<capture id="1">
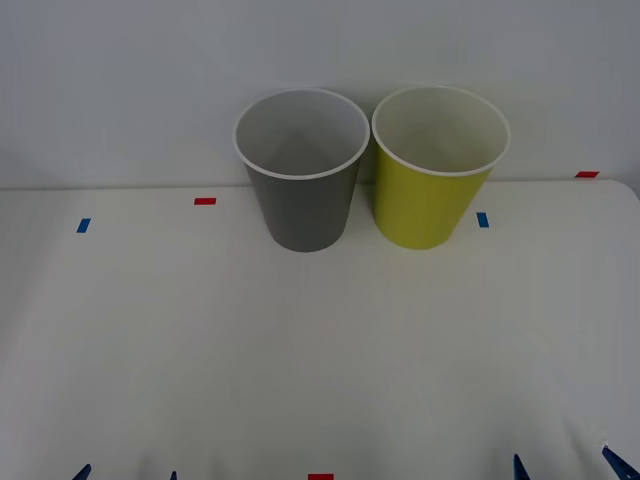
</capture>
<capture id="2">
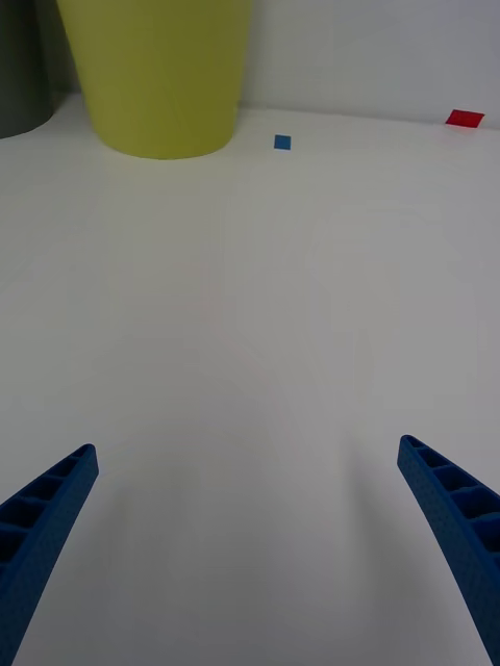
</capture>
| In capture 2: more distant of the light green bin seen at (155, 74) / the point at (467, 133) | The point at (467, 133) |
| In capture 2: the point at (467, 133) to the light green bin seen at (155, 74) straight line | 41.3 centimeters |
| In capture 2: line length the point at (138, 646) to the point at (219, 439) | 9.2 centimeters |
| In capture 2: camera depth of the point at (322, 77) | 51.1 centimeters |
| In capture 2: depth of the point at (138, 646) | 15.3 centimeters |
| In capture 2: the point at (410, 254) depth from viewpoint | 33.8 centimeters |
